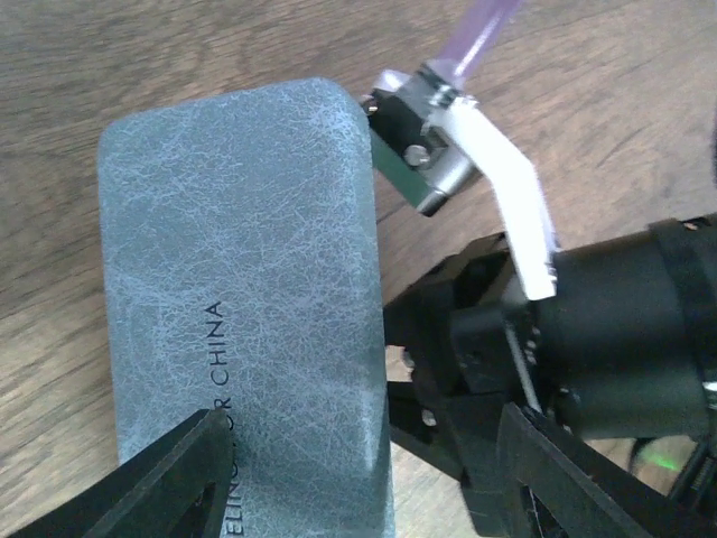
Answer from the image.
Question: hmm, the blue-grey case at (x=238, y=219)... left of my hand or right? Answer in JSON.
Answer: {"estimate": "left"}

Question: Along the approach vector, what's the offset from the TCP to the blue-grey case at (x=238, y=219) in centimetres? Answer in JSON.
Answer: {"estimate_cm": 1.5}

